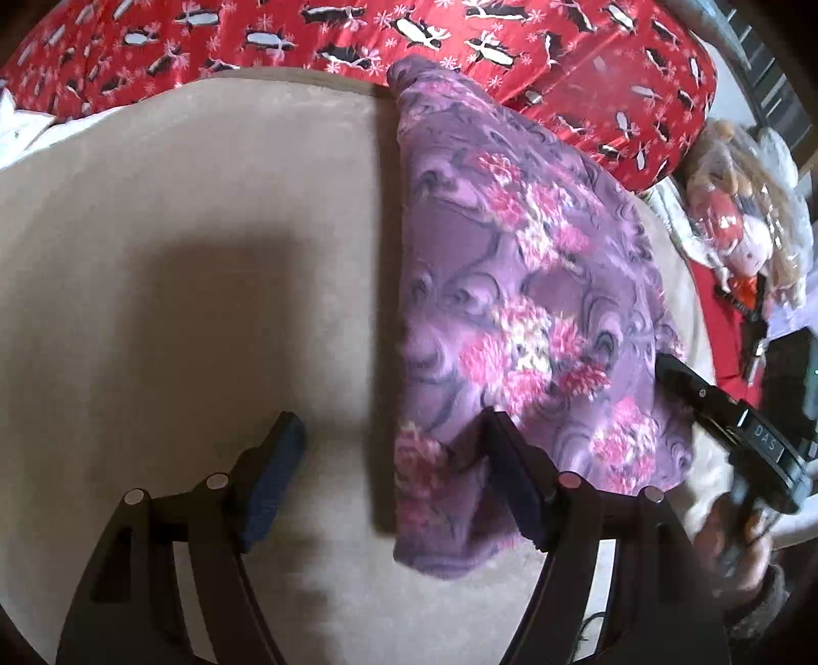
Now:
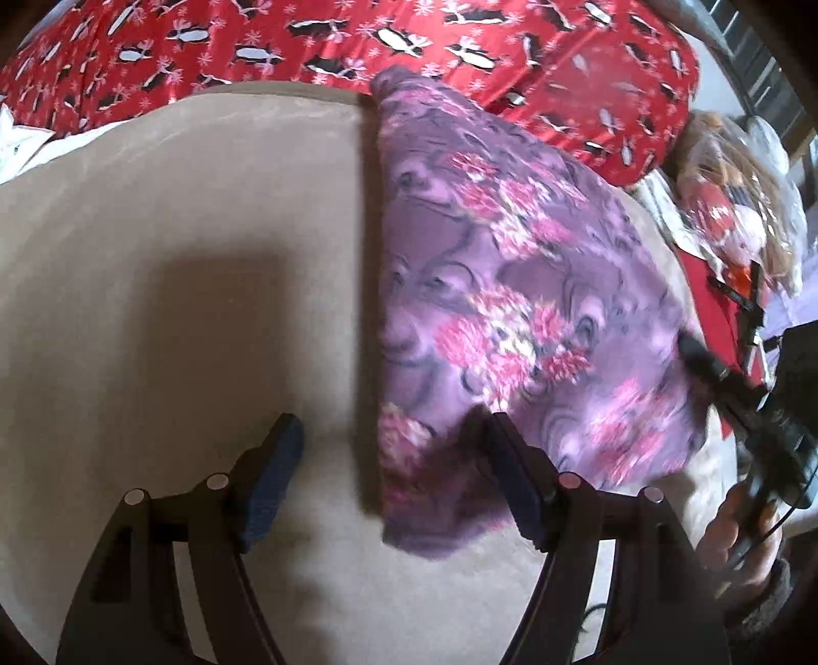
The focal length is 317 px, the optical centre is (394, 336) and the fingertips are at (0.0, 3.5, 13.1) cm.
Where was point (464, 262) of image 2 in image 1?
[490, 272]
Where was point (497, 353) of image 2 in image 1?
[514, 370]
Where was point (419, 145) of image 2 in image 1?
[442, 140]
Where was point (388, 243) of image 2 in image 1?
[410, 247]
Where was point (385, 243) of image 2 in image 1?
[406, 247]
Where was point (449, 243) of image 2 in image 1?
[476, 251]
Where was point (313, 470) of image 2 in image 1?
[318, 477]
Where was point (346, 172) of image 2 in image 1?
[362, 166]
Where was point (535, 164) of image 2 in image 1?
[556, 166]
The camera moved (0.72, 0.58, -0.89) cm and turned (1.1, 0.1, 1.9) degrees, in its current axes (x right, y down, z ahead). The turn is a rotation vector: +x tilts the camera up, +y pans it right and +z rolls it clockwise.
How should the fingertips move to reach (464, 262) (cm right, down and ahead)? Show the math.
In image 1: (490, 272)
Lens distortion: too large to triangulate
Depth ≈ 13.2 cm
Right of the camera = (x - centre x) · depth / focal length = (464 - 394) · 13.2 / 317 = 2.9 cm
Down from the camera = (y - centre y) · depth / focal length = (262 - 336) · 13.2 / 317 = -3.1 cm
From the fingertips = (right, down, depth) - fingertips = (2.9, -3.1, 13.2) - (0.0, 3.5, 13.1) = (2.9, -6.6, 0.1) cm
If I closed now, would that point be between the fingertips? no
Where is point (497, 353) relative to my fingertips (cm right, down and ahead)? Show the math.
In image 1: (514, 370)
Lens distortion: too large to triangulate
Depth ≈ 12.6 cm
Right of the camera = (x - centre x) · depth / focal length = (497 - 394) · 12.6 / 317 = 4.1 cm
Down from the camera = (y - centre y) · depth / focal length = (353 - 336) · 12.6 / 317 = 0.7 cm
From the fingertips = (right, down, depth) - fingertips = (4.1, 0.7, 12.6) - (0.0, 3.5, 13.1) = (4.1, -2.8, -0.5) cm
If I closed now, would that point be between the fingertips? no
